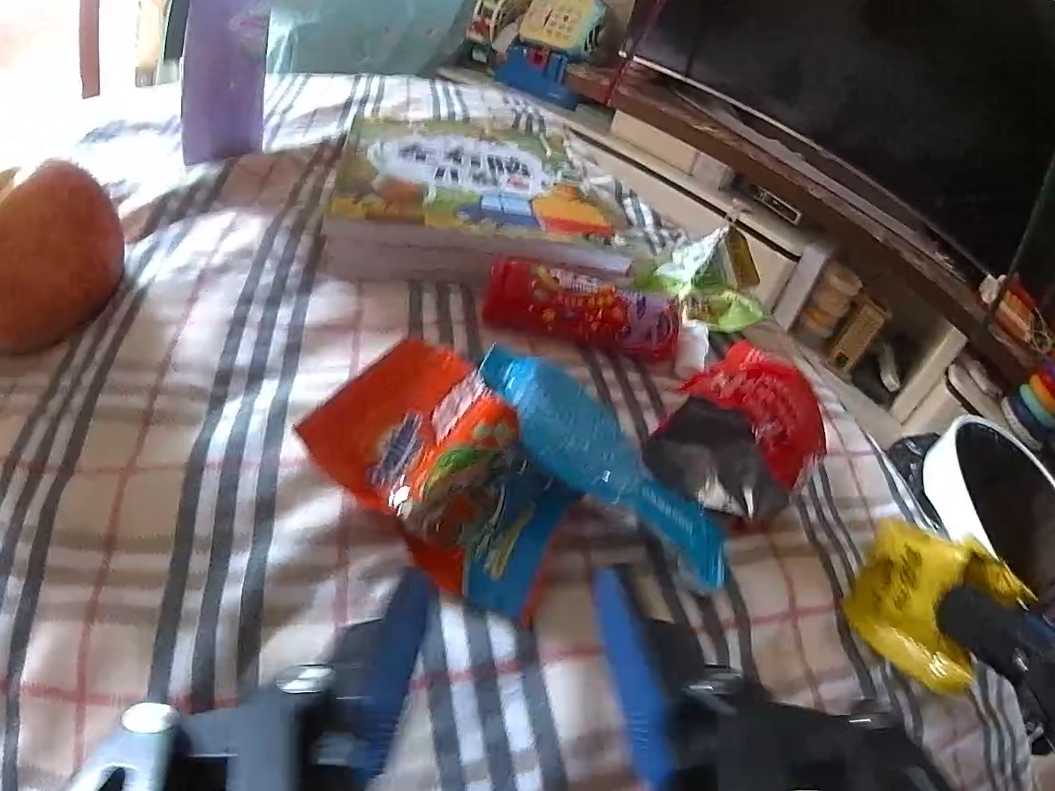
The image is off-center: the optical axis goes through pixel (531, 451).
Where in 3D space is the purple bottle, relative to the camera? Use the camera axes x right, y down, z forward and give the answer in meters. (-0.178, -0.255, 0.239)
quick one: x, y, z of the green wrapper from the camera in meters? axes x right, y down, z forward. (0.106, -0.085, 0.275)
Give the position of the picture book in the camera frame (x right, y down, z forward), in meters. (-0.019, -0.134, 0.278)
